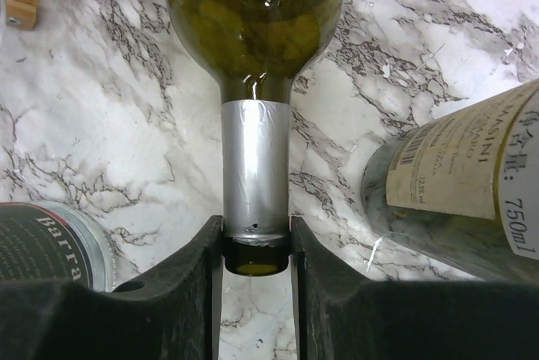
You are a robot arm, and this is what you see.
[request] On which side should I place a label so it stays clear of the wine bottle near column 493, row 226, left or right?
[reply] left
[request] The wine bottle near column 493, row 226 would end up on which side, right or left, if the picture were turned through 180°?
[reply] left
